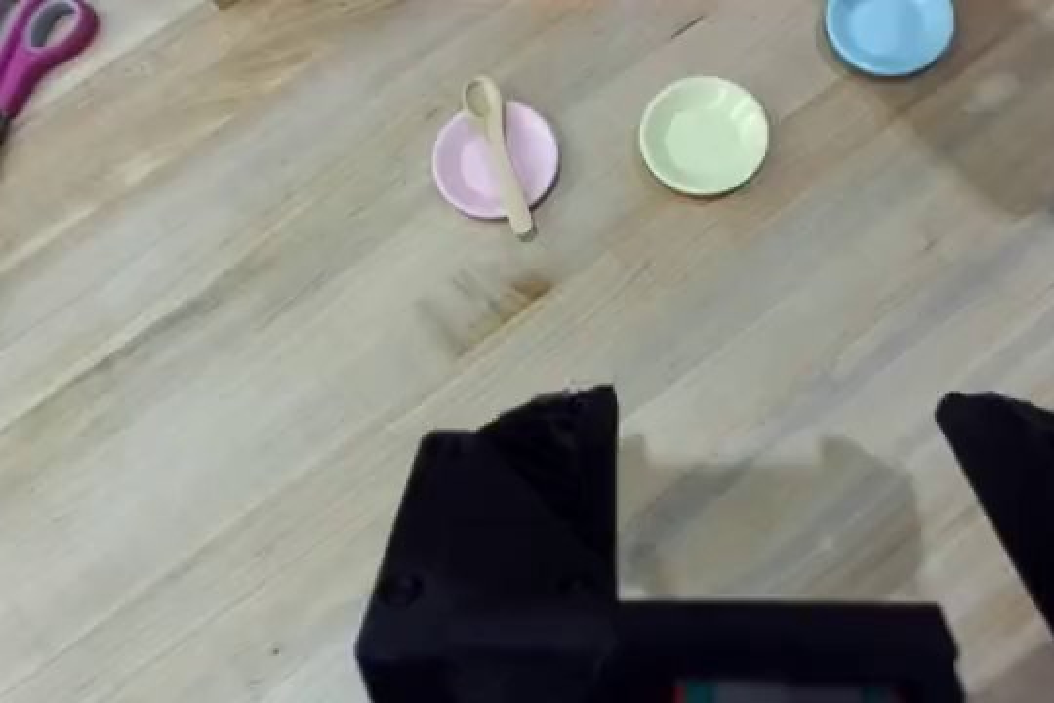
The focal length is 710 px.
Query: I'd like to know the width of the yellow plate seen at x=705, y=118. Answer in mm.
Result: about 78 millimeters
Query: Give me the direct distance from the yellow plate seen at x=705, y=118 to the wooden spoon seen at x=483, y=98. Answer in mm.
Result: about 145 millimeters
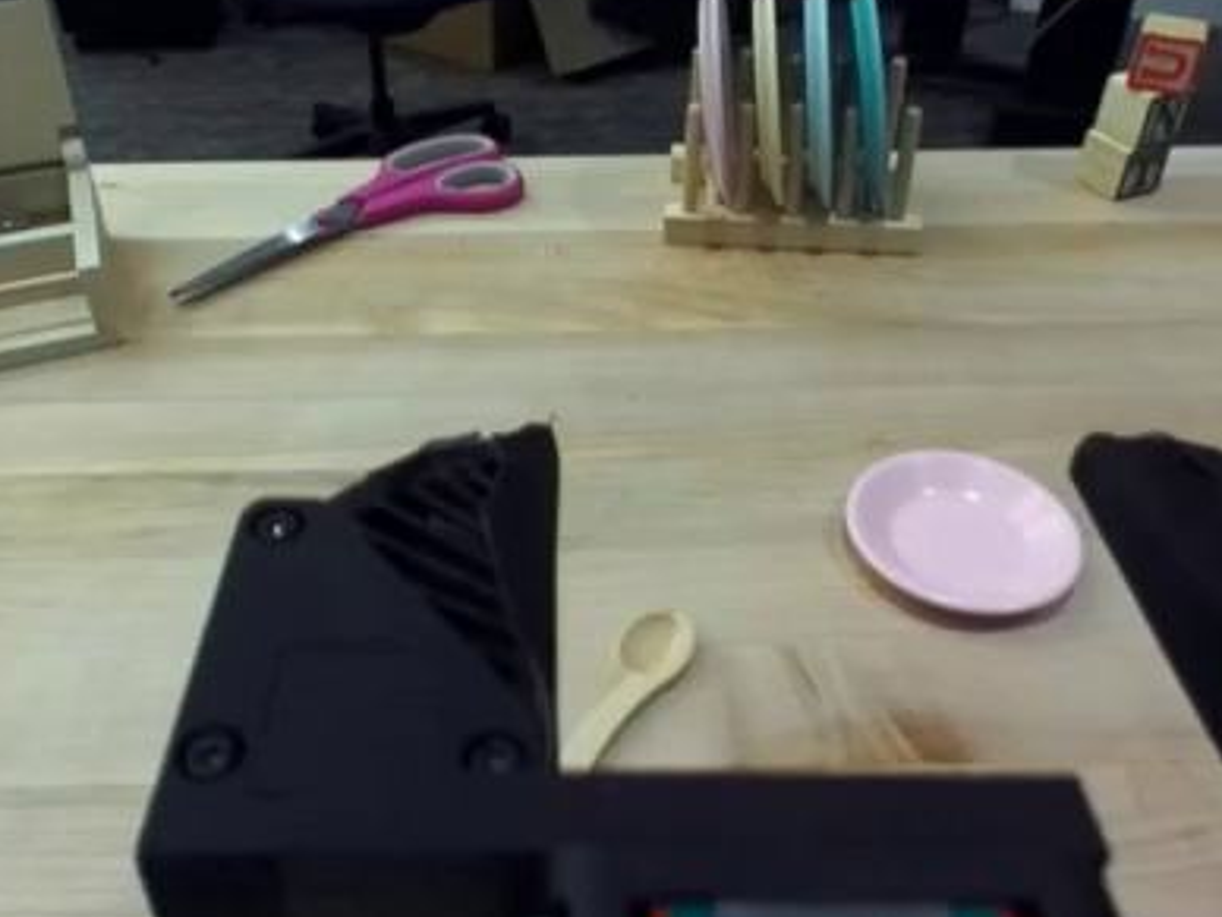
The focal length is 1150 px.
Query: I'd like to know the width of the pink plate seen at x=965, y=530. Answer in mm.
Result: about 78 millimeters
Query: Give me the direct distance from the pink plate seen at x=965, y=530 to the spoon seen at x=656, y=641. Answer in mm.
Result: about 121 millimeters
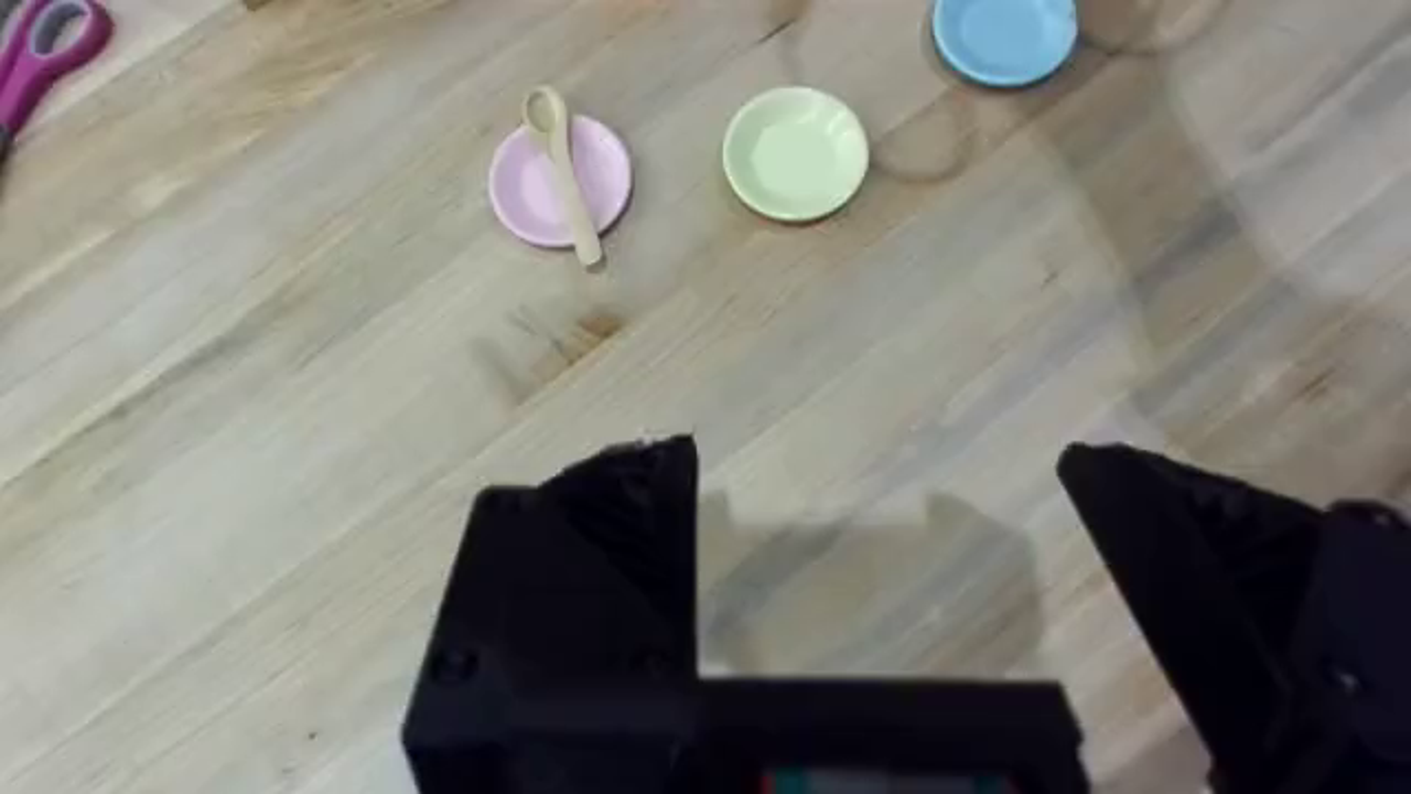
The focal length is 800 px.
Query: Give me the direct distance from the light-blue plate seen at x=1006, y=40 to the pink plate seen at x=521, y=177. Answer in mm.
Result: about 284 millimeters
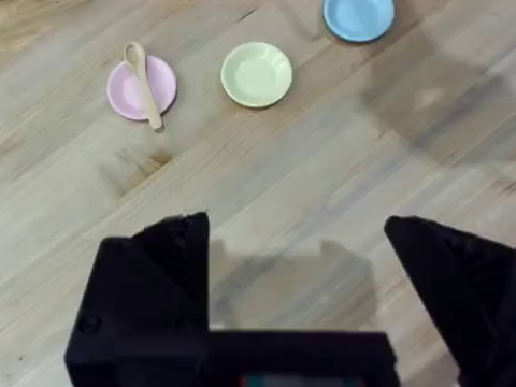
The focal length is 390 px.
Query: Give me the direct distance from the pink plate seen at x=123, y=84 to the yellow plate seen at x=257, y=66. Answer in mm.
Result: about 156 millimeters
